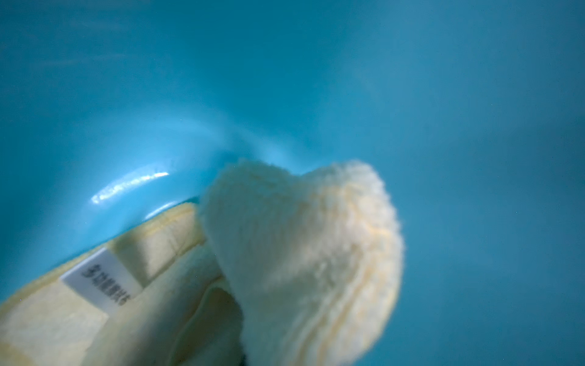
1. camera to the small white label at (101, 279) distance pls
About 0.095 m
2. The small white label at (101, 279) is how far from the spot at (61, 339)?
About 0.025 m
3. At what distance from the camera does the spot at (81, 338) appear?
About 0.092 m
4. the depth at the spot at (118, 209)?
About 0.107 m
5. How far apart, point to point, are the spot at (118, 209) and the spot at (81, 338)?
About 0.054 m
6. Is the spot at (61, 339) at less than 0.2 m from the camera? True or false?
True
